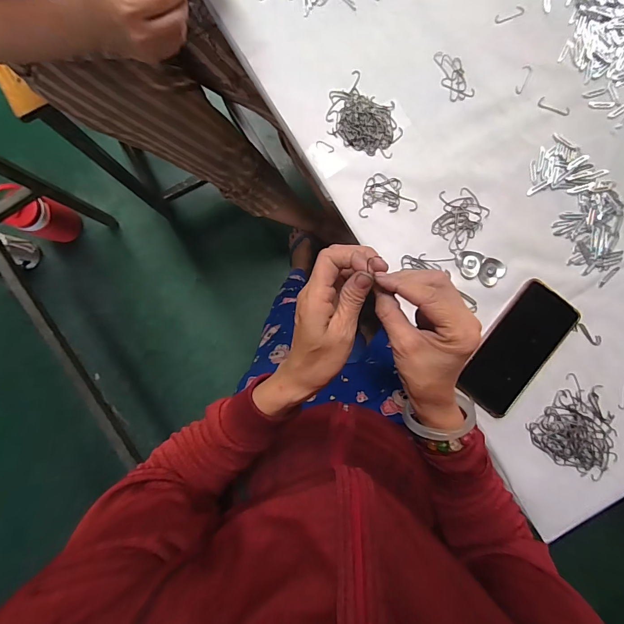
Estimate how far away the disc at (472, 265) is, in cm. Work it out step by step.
Edges: (469, 250), (469, 279)
Real size parallel to the image plane ≈ 3.7 cm
Apparent size = 279 − 250 = 29 px
Focal length ≈ 360 px
Distance = focal length × real size / apparent size = 360 × 3.7 / 29 = 45.9 cm
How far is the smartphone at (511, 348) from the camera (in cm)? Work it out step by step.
Edges: (557, 294), (473, 400)
Real size parallel to the image plane ≈ 17.1 cm
Apparent size = √((557 − 473)² + (400 − 294)²) = 135 px
Distance = focal length × real size / apparent size = 360 × 17.1 / 135 = 45.6 cm
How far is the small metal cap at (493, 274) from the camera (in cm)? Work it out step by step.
Edges: (501, 261), (481, 283)
Real size parallel to the image plane ≈ 3.8 cm
Apparent size = √((501 − 481)² + (283 − 261)²) = 30 px
Distance = focal length × real size / apparent size = 360 × 3.8 / 30 = 45.6 cm
